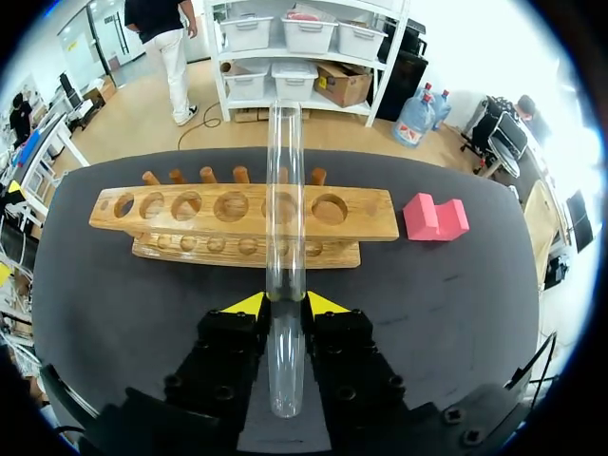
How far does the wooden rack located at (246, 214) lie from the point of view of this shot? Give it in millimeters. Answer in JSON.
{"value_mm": 115}
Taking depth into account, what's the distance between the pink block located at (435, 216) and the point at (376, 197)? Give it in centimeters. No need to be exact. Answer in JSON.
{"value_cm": 12}
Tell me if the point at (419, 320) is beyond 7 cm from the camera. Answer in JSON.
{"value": true}
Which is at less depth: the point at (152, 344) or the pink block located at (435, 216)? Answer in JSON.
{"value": "point at (152, 344)"}
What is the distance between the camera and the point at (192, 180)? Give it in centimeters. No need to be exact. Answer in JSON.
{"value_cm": 22}
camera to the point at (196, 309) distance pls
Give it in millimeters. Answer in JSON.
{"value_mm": 162}
